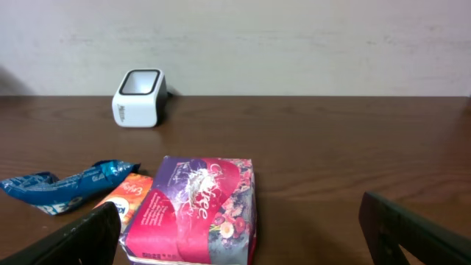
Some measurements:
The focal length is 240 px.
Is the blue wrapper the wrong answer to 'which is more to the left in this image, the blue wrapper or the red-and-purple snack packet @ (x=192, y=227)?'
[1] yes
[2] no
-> 2
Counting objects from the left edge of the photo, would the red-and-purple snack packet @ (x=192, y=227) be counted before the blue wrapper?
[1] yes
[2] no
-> 2
